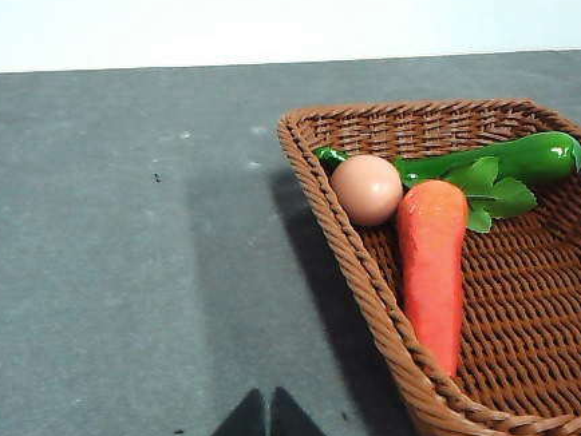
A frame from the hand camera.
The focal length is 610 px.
Tell me the depth offset from the basket at (410, 363) to pixel (123, 286). 0.134 metres
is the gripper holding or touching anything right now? no, the gripper doesn't seem to be holding or touching any object.
Would you say the green pepper at (504, 157) or the orange carrot at (435, 260) is farther from the camera? the green pepper
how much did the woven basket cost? i can't tell what the basket cost from a photo.
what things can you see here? there's a brown woven basket with a carrot, a long green pepper, a round peach-colored egg-like thing and some green leaves in it, plus dark gripper tips on a grey surface.
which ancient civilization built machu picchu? the inca
